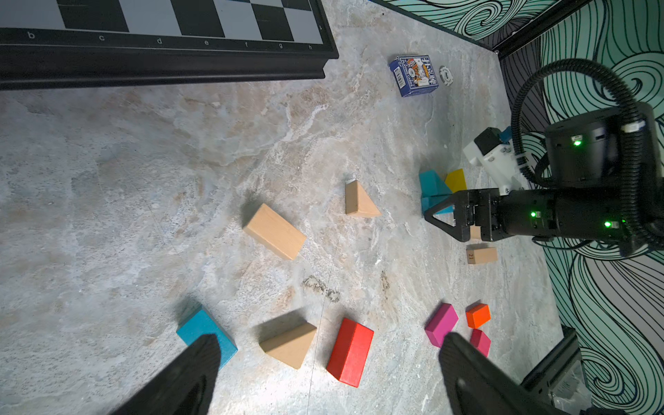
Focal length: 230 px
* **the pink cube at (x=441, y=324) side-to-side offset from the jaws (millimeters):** right 173
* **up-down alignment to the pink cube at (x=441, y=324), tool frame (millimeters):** down 215
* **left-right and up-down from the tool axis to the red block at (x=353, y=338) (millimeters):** right 30, then down 152
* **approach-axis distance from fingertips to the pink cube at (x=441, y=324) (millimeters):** 180
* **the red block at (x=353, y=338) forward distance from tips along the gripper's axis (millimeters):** 114
